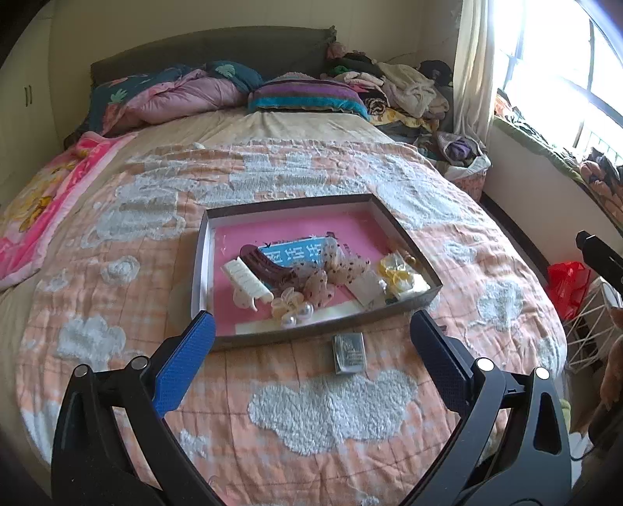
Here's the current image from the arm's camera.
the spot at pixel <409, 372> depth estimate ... 0.237 meters
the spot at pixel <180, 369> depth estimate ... 0.072 meters
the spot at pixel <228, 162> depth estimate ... 0.560 meters
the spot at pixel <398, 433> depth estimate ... 0.184 meters
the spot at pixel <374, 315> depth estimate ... 0.260 meters
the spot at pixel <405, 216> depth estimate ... 0.448 meters
